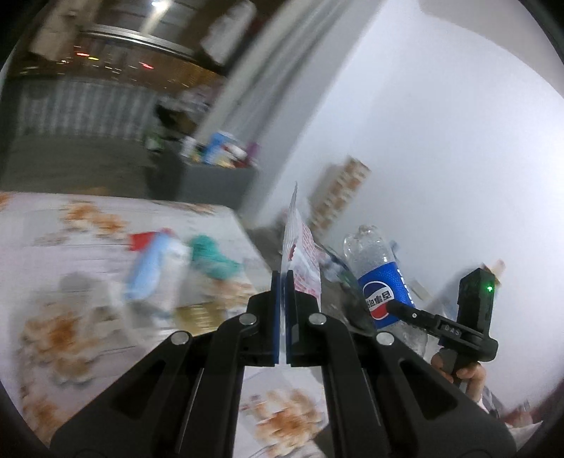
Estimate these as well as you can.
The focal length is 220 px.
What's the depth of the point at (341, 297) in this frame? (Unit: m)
Around 1.397 meters.
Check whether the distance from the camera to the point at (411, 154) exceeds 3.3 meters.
No.
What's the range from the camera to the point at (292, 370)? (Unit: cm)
Close to 29.4 centimeters.
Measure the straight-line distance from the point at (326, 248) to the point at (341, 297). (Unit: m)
Looks like 0.550 meters.
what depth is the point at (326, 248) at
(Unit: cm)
I'd estimate 186.1 centimeters.
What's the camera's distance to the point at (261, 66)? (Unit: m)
About 1.139 meters.
